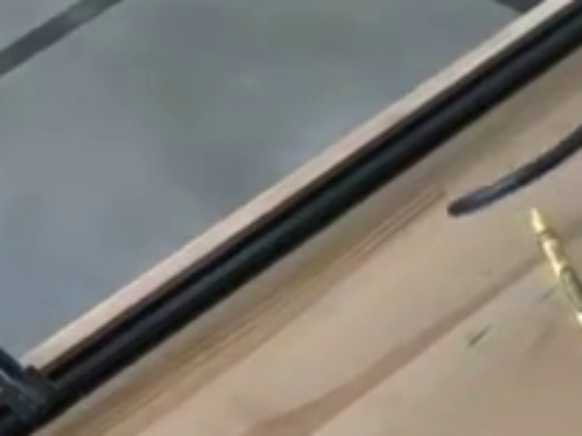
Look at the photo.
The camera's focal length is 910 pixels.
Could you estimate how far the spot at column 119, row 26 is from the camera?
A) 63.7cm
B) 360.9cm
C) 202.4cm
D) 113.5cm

C

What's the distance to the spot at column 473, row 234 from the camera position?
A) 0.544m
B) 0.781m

A

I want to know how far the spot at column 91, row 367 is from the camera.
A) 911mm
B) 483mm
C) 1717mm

B

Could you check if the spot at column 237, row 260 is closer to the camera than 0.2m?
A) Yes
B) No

B

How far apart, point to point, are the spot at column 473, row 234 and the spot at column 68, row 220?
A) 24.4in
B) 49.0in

B

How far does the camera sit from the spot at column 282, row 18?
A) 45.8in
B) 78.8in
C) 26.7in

B

